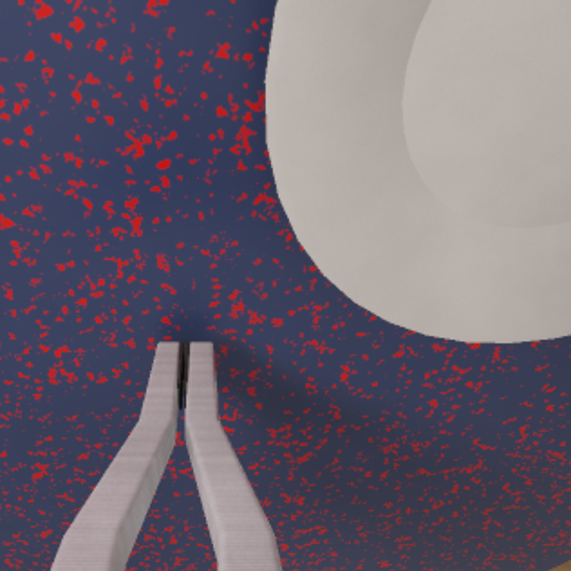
Q: Find the real distance, not the image one, between the plate @ (x=517, y=28) and point (x=483, y=391).
[A] 0.05 meters
[B] 0.09 meters
[C] 0.24 meters
[D] 0.15 meters
A: [D]
Q: Can you tell how far the plate @ (x=517, y=28) is from the camera?
[A] 0.11 meters
[B] 0.05 meters
A: [A]
Q: Estimate the camera's range to point (x=483, y=391).
[A] 0.21 meters
[B] 0.14 meters
A: [A]
Q: is the camera less than 0.2 meters away from point (x=197, y=89)
[A] Yes
[B] No
A: [A]
Q: Distance of point (x=369, y=365) from the lens?
[A] 0.09 meters
[B] 0.19 meters
[C] 0.04 meters
[D] 0.02 meters
A: [B]
Q: Give me the range from the camera to point (x=429, y=226).
[A] 0.07 meters
[B] 0.28 meters
[C] 0.14 meters
[D] 0.54 meters
A: [C]
Q: depth of point (x=393, y=158)
[A] 0.21 meters
[B] 0.13 meters
A: [B]
